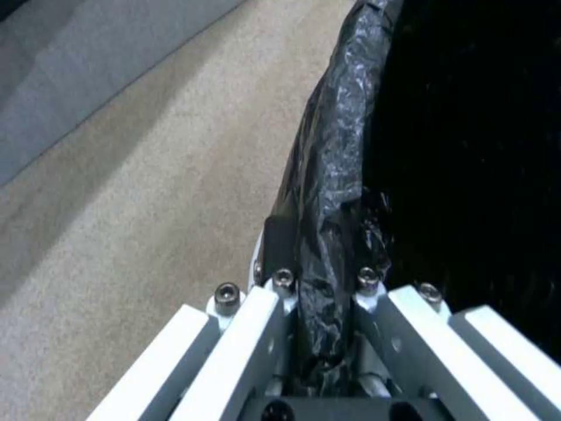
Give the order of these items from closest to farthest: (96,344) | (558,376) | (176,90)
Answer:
1. (558,376)
2. (96,344)
3. (176,90)

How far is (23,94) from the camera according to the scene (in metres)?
0.389

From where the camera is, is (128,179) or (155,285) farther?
(128,179)

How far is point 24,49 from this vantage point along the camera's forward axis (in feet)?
1.195

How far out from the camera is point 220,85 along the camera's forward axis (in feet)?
1.765

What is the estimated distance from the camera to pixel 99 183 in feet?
1.480

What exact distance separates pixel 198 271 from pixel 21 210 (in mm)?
283

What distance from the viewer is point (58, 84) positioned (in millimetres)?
418

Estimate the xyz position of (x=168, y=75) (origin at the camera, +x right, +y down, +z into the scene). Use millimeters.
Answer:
(-212, -193, 538)

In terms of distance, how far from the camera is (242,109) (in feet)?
1.711

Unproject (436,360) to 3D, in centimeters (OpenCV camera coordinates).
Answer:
(3.6, 2.6, 6.5)

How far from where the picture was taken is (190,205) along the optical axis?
44.8 centimetres

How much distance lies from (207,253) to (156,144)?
0.585 feet

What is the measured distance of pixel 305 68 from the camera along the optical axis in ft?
1.860

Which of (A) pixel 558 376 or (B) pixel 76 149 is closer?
(A) pixel 558 376

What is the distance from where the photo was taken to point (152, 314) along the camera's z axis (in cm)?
38.9

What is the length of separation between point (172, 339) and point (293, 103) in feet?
1.623

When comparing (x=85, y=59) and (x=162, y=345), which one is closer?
(x=162, y=345)

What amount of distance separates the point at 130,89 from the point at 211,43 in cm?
17.1

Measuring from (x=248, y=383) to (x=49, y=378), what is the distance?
421 millimetres

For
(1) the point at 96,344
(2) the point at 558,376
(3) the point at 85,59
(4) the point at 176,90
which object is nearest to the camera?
(2) the point at 558,376

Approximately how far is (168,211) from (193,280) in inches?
3.77

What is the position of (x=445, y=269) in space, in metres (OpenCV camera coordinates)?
(0.137, 0.036, 0.233)
